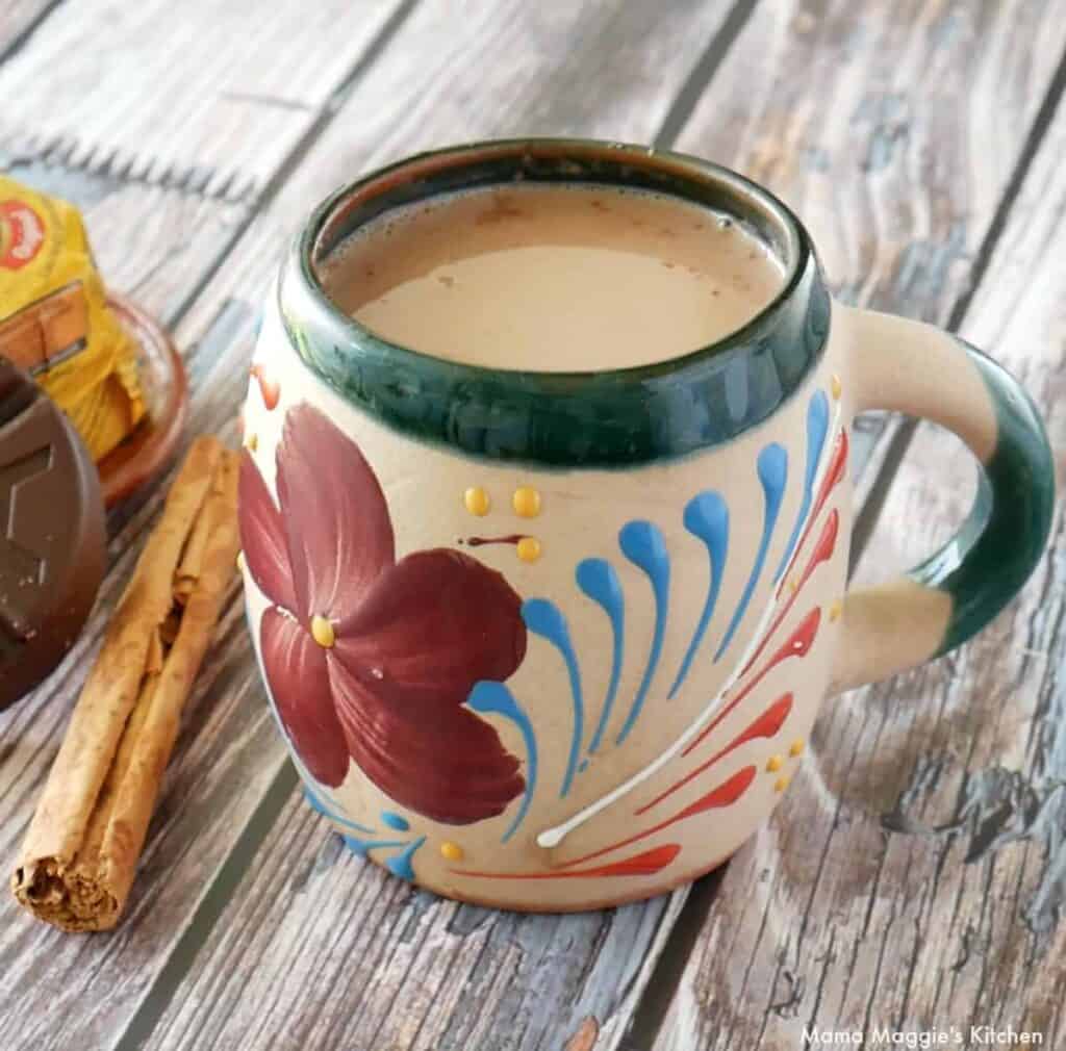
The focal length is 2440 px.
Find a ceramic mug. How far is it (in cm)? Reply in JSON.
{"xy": [598, 556], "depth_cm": 31.9}
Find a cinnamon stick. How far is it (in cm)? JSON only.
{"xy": [131, 707], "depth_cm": 39.4}
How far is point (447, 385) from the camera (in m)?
0.312
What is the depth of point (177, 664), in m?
0.402
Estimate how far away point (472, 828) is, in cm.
34.8
